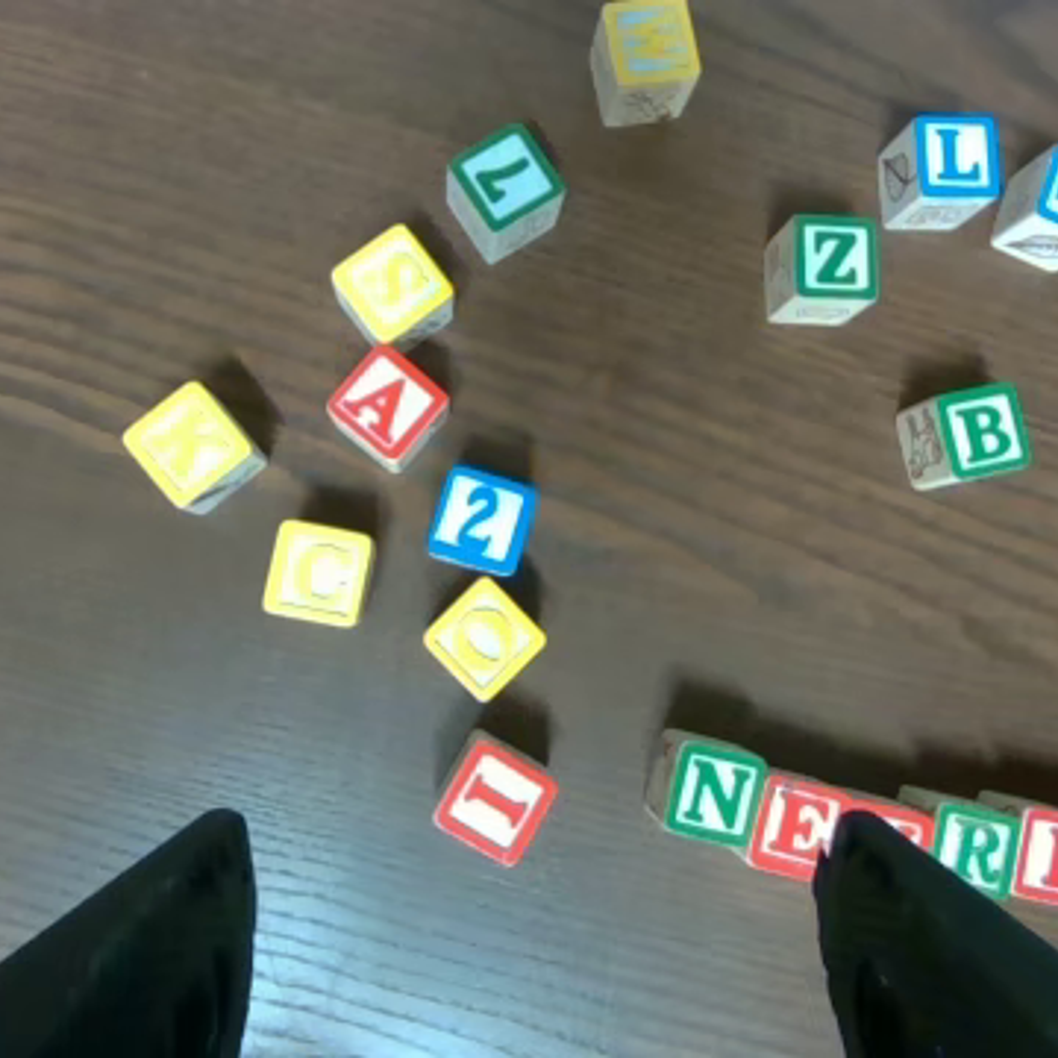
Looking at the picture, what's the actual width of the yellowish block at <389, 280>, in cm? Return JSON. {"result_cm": 3.3}
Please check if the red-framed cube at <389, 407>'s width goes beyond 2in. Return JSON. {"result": false}
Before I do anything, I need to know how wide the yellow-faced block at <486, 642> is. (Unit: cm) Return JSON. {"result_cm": 3.0}
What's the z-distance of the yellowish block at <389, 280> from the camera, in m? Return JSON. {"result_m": 0.312}
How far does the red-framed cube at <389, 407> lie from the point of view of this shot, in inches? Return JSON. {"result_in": 12.2}
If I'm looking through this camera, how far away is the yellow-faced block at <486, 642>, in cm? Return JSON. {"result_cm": 30.7}
